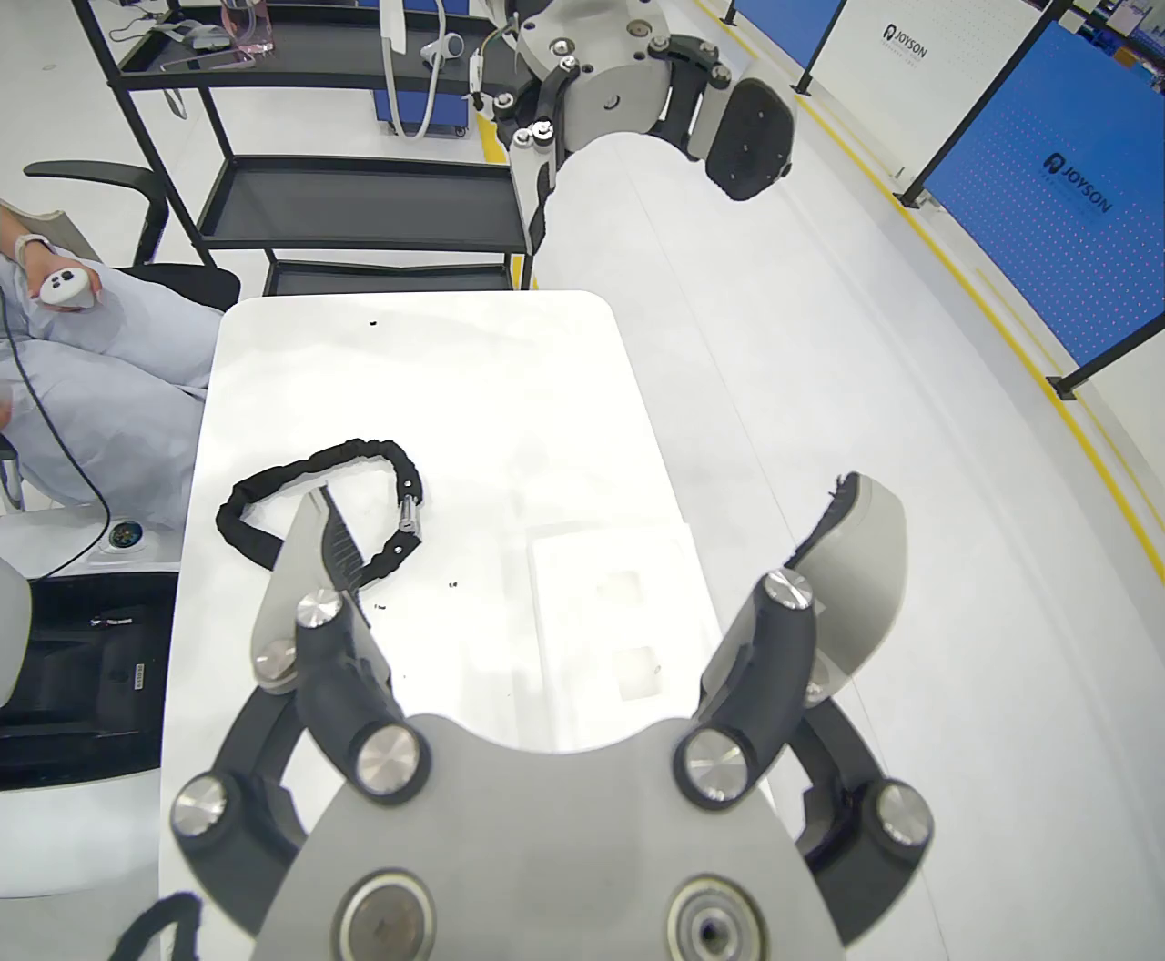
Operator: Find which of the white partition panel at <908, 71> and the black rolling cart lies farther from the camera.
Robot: the white partition panel
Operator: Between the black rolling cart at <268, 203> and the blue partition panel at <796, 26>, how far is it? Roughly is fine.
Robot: approx. 431 centimetres
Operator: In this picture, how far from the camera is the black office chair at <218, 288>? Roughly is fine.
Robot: approx. 80 centimetres
